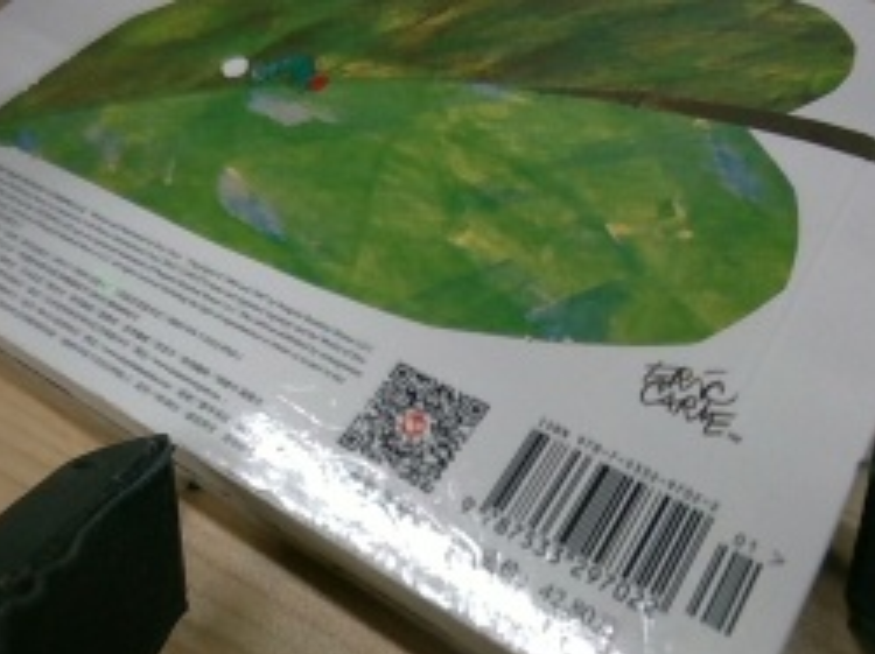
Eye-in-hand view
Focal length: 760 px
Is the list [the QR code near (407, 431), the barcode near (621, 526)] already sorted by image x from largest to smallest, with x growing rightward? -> No
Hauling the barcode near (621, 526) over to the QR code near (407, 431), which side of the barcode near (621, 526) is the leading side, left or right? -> Left
